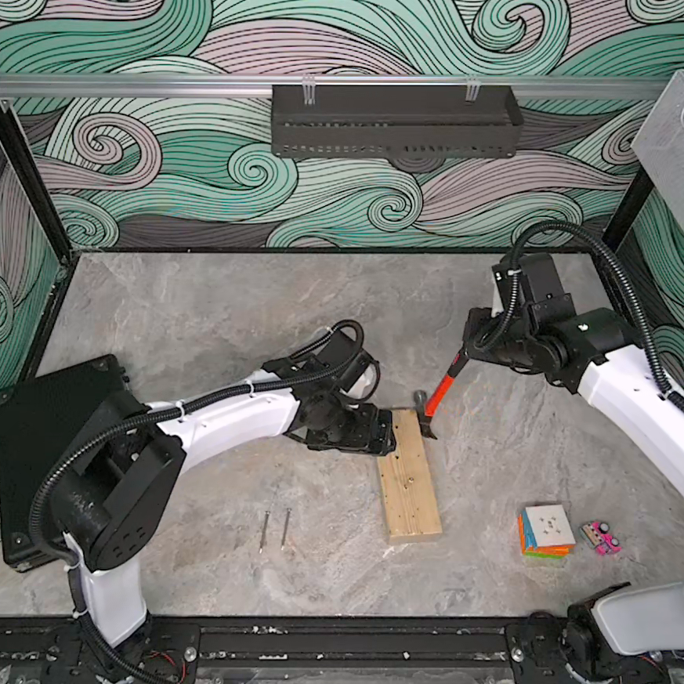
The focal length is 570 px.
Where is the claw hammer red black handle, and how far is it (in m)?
(427, 407), 0.941 m
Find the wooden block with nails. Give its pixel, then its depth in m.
(412, 508), 0.842 m
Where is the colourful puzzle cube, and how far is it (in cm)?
(543, 532), 80.3 cm
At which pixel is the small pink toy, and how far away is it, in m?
(597, 533), 0.829 m
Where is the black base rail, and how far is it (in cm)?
(185, 649), 74.8 cm
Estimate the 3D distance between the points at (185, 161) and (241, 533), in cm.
68.9
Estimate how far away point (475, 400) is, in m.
1.004
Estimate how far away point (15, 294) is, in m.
1.086
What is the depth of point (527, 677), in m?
0.735
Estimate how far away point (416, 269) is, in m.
1.205
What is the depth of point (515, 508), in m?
0.877
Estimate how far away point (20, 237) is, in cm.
110.3
